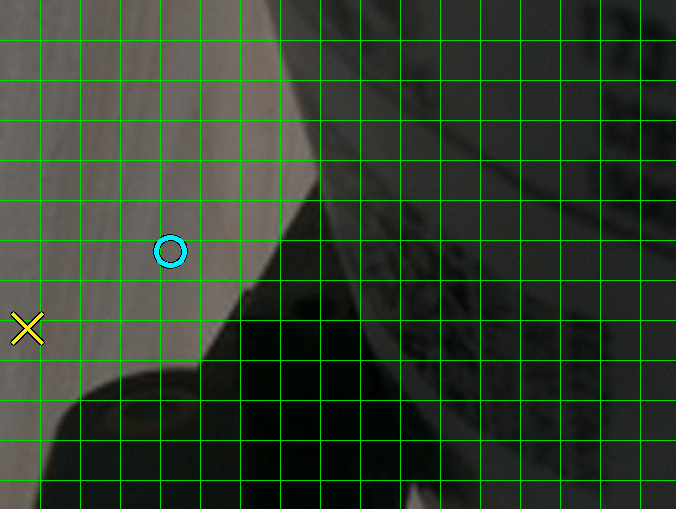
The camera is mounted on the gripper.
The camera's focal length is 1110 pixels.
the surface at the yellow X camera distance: 22 centimetres.
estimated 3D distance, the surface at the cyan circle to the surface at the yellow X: 3 centimetres.
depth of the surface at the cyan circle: 24 centimetres.
